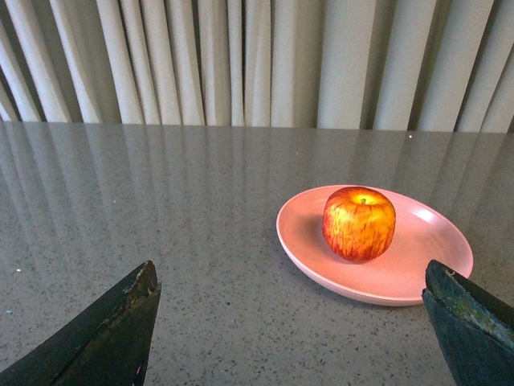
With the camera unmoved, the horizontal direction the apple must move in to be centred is left.
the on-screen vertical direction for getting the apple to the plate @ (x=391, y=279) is down
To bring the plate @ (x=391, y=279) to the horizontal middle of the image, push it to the left.
